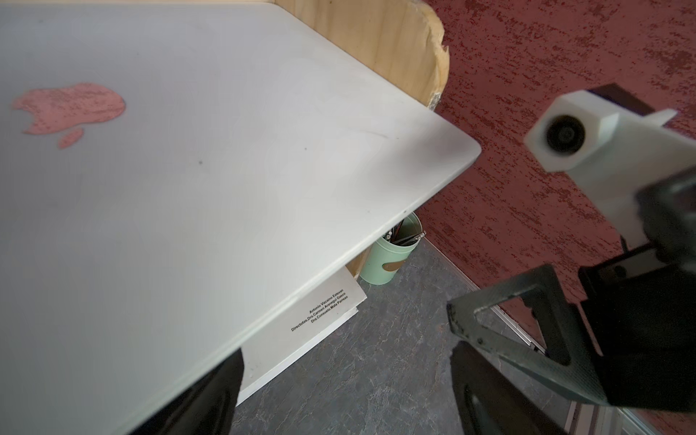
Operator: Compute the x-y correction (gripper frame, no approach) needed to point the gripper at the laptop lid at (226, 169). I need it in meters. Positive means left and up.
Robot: (0.058, 0.053)
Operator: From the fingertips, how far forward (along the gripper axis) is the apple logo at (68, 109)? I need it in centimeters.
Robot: 7.0
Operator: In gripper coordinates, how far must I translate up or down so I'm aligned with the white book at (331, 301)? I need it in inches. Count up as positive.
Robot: -4.2
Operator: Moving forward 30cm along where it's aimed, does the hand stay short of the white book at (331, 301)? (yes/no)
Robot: No.
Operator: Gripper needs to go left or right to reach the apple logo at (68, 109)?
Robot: left
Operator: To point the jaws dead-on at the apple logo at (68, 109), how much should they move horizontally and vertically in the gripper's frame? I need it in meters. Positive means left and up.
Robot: (0.140, 0.078)
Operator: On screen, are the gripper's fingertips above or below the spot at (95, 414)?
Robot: Above.
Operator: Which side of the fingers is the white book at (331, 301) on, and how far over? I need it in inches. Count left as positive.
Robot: 0.6
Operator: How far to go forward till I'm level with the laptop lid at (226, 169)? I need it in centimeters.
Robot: 5.2
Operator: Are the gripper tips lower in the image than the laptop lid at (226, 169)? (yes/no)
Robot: Yes.
